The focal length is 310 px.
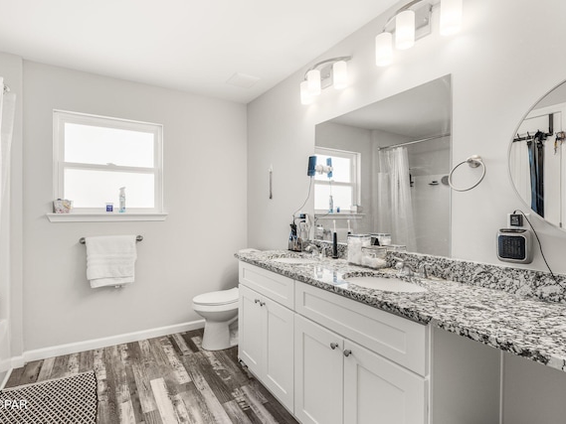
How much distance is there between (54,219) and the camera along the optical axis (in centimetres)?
243

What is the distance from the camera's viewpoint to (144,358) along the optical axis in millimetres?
2435

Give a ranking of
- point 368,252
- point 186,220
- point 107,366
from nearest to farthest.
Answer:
point 368,252 < point 107,366 < point 186,220

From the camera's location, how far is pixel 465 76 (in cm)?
149

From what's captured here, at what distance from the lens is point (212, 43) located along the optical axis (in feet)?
7.19

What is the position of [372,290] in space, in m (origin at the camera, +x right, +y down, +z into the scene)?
(0.37, 0.32, 1.29)

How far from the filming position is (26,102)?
7.71 feet

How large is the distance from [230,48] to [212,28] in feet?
0.85

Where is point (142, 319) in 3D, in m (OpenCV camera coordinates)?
(-1.29, 0.99, 2.83)

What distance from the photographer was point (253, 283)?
214cm

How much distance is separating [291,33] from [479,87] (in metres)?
1.24

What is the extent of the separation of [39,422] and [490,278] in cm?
238

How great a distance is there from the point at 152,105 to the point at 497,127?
2688 mm

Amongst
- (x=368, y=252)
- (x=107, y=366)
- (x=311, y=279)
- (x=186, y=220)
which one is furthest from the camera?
(x=186, y=220)

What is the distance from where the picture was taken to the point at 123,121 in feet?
9.12

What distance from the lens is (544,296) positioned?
1209 mm

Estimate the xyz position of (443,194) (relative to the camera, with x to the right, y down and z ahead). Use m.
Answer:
(0.80, -0.09, 1.59)

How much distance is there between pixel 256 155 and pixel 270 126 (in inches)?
14.4

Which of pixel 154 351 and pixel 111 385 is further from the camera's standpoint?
pixel 154 351

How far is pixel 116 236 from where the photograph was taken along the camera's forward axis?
104 inches

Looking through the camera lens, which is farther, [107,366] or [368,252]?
[107,366]

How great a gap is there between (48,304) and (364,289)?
2535 millimetres

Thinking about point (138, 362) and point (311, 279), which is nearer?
point (311, 279)
